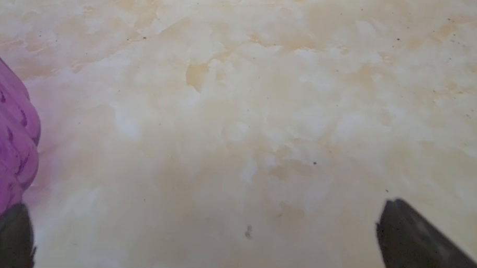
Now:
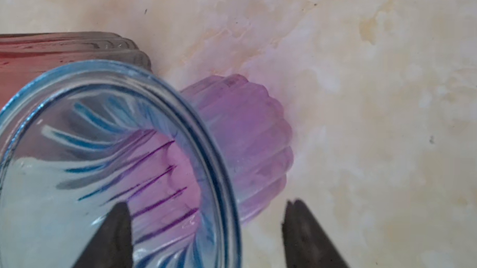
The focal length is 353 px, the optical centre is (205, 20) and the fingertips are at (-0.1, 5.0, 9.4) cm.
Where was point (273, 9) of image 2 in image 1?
[92, 31]
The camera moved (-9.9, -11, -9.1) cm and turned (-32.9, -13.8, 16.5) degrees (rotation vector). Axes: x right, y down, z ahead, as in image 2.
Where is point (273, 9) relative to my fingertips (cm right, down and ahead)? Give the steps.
In image 1: (92, 31)
Lens distortion: small
Without the rotation = (92, 31) rotated by (32.9, 13.8, -16.5) degrees = (150, -161)
Parallax in y = -161 − 9 = -170 px
Pixels from centre = -161 − 20 = -181 px
Depth = (focal length × move down − pixels from centre × move ahead) / parallax = (353 × (-11) − (-181) × (-9.1)) / (-170) = (-3883 − 1647.1) / (-170) = -5530.1 / (-170) = 32.5 cm
Right of the camera = (x − centre x) × depth / focal length = (273 − 205) × 32.5 / 353 = 6.3 cm
Down from the camera = (y − centre y) × depth / focal length = (9 − 20) × 32.5 / 353 = -1.0 cm
Offset = (right, down, depth) − fingertips = (6.3, -1.0, 32.5) − (-0.1, 5.0, 9.4) = (6.4, -6.0, 23.1) cm
Between the fingers? no
